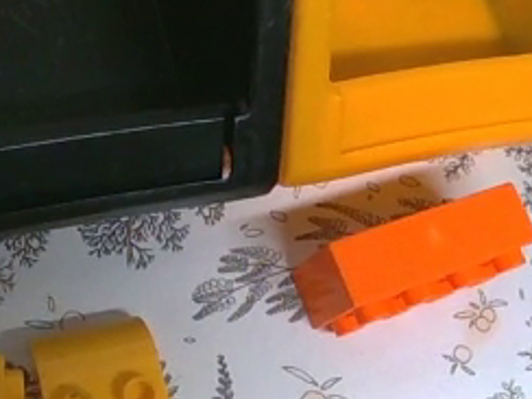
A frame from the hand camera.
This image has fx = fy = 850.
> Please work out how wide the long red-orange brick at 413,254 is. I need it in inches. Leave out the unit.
1.0
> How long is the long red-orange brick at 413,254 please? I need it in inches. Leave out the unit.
2.8
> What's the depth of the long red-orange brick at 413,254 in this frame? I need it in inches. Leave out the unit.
9.3
